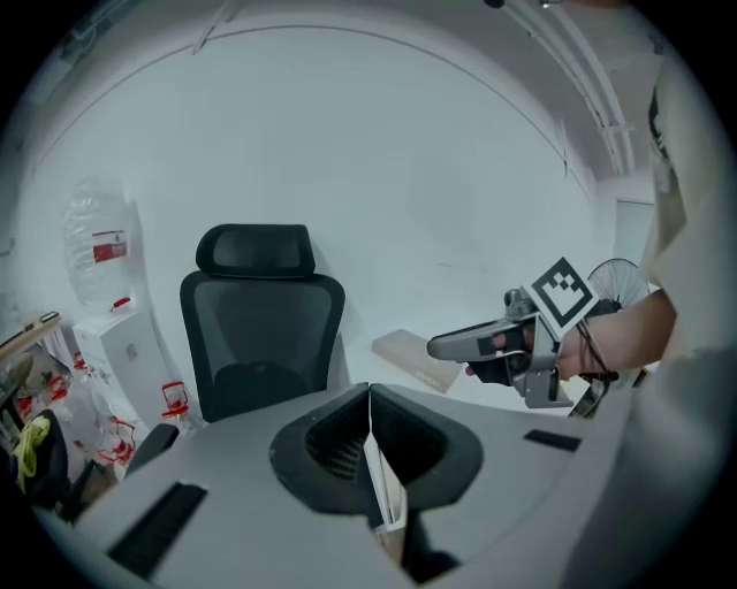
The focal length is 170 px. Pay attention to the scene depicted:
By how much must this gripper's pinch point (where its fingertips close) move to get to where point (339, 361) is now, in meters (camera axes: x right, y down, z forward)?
(-0.113, 0.178, 0.476)

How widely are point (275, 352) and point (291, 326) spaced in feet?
0.338

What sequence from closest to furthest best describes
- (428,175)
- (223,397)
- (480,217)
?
(223,397) < (428,175) < (480,217)

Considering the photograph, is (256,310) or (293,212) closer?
(256,310)

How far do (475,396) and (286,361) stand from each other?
0.582 m

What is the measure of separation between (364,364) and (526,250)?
1.145 metres

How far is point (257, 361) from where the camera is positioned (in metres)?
0.485

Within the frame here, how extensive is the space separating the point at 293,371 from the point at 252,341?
161 mm

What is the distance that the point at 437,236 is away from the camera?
0.683 metres

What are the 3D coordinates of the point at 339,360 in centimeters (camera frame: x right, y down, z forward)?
(-10.6, 22.8, 58.7)

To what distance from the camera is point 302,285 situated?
20.33 inches

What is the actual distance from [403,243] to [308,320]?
0.454 metres

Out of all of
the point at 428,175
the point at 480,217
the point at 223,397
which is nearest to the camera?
the point at 223,397

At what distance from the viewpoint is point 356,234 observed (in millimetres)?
612

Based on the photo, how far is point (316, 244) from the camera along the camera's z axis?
0.592m

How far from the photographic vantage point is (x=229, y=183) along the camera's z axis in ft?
1.471

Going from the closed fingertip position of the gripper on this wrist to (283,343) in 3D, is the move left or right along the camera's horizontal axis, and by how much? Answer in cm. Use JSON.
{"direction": "left", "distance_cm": 27.8}

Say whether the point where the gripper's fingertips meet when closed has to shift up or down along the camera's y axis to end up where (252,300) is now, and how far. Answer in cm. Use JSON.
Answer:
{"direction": "up", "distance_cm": 3.9}

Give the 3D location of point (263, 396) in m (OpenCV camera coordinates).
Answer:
(-0.357, 0.338, 0.486)

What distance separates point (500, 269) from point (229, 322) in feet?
4.060

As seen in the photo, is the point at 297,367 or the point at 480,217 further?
the point at 480,217

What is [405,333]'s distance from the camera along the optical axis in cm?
67.2

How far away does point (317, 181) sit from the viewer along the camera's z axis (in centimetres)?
52.4

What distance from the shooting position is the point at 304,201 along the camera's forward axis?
0.537 metres

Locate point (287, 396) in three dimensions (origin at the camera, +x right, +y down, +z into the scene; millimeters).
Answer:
(-275, 338, 508)

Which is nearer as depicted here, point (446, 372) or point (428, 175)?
point (446, 372)

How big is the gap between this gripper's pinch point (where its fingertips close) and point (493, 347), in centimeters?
13.0
